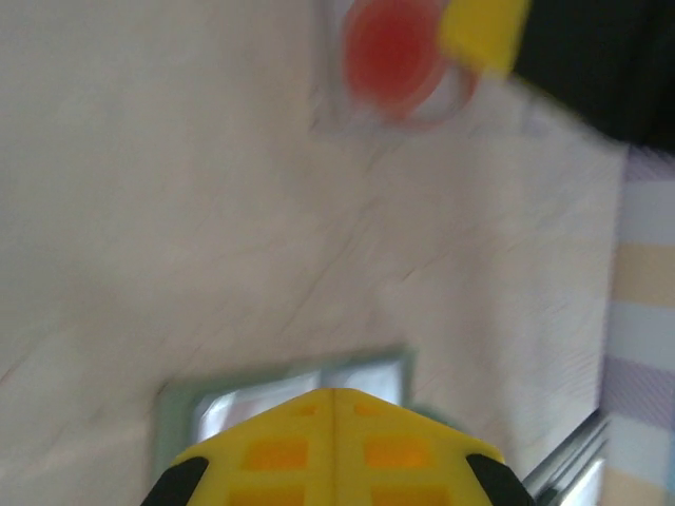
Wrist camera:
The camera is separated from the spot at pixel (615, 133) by 0.13 m.
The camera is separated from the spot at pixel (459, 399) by 0.32 m.
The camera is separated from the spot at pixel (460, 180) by 0.28 m.
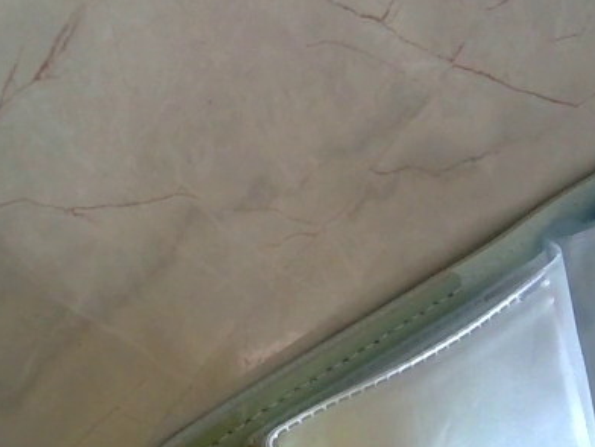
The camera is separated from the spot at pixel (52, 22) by 0.07 m.
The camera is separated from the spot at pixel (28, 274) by 0.07 m.
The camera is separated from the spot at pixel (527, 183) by 0.11 m.
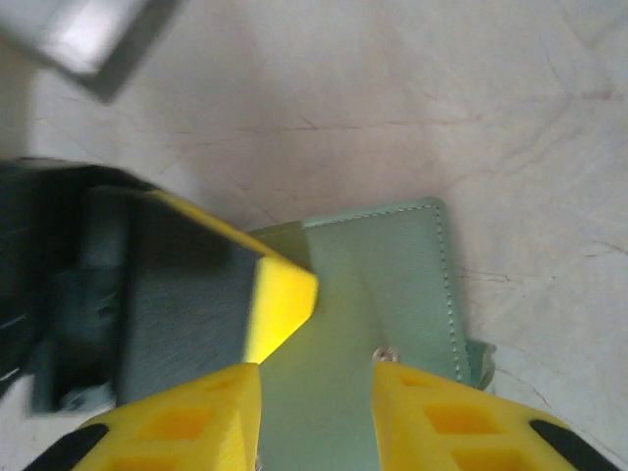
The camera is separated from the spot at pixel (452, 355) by 0.13 m.
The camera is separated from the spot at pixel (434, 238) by 0.14 m.
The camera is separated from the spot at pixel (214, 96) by 0.17 m.
